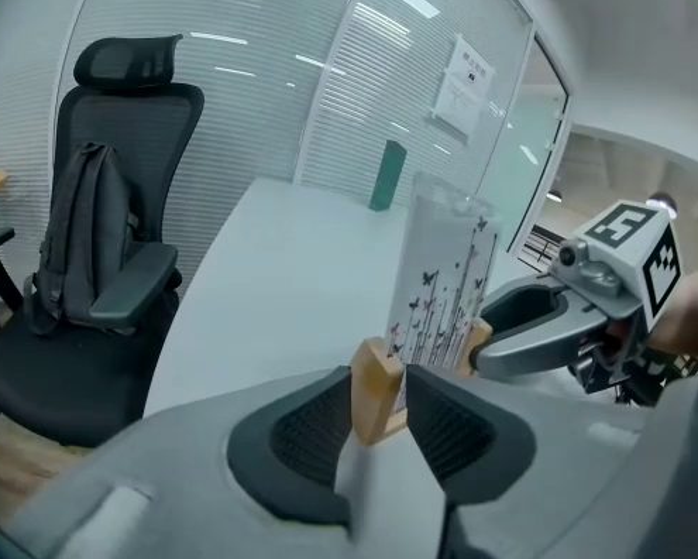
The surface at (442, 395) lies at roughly 3.2 inches from the camera.
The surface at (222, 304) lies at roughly 7.2 inches from the camera.
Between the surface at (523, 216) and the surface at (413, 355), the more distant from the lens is the surface at (523, 216).
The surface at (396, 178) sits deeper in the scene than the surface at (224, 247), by 20.4 inches.
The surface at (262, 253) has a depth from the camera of 11.1 inches.
